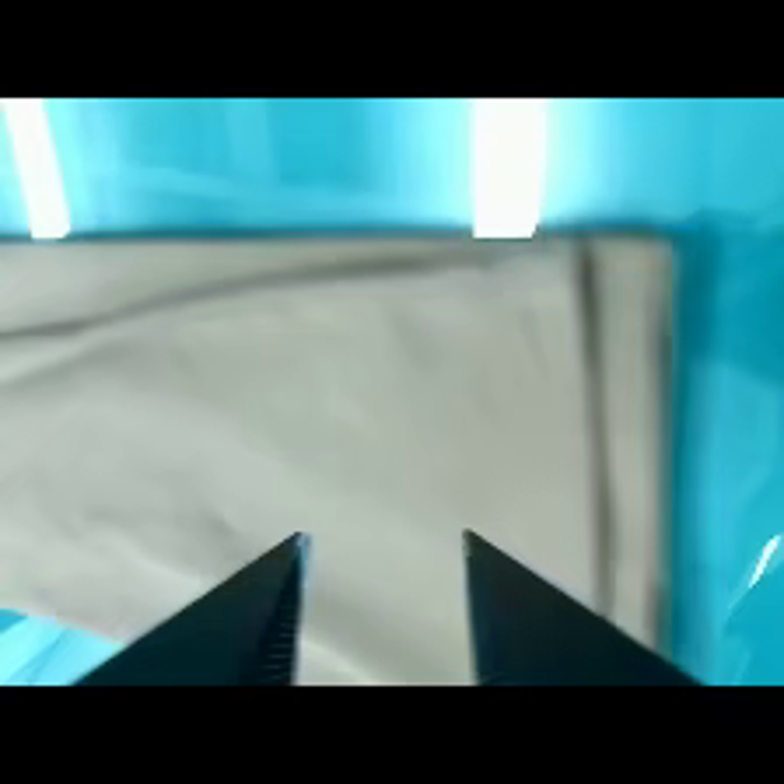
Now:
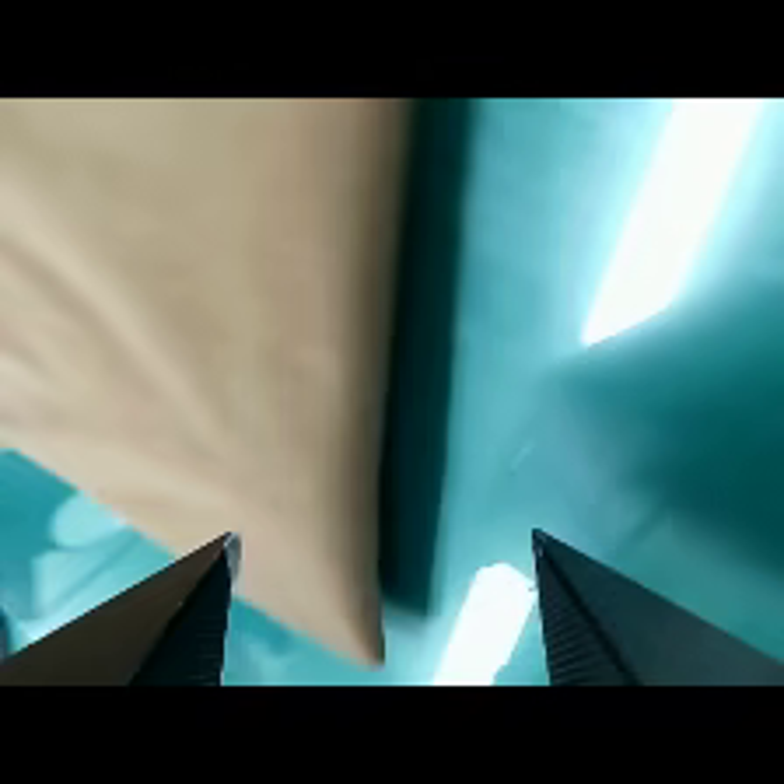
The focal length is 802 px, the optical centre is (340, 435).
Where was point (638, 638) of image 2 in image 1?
on the gripper
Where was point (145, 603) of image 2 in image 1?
on the gripper
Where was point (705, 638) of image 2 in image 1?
on the gripper
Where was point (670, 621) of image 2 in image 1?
on the gripper
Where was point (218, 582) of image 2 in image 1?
on the gripper
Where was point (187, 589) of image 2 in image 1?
on the gripper
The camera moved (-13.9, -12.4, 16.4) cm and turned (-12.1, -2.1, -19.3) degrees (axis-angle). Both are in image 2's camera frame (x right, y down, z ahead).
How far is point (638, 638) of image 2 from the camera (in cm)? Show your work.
Same point in image 1: it moves with the camera, so can't triangulate
Estimated depth ≈ 12.1 cm
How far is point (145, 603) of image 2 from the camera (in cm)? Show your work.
Same point in image 1: it moves with the camera, so can't triangulate
Estimated depth ≈ 12.9 cm
